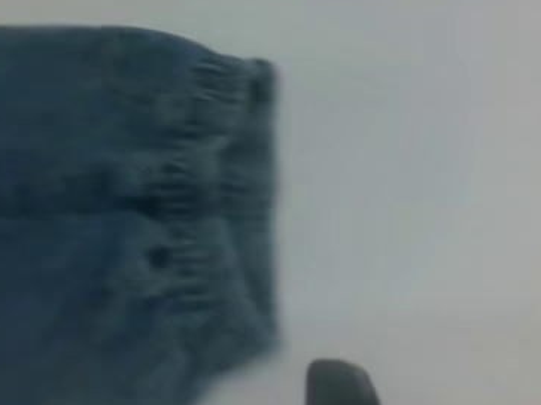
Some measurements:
more distant: the waistband or pixel (306, 42): pixel (306, 42)
point-to-point distance pixel (252, 310)–pixel (127, 171) (inches): 5
pixel (190, 133) camera range (inches): 24
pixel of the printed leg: can't see any printed leg
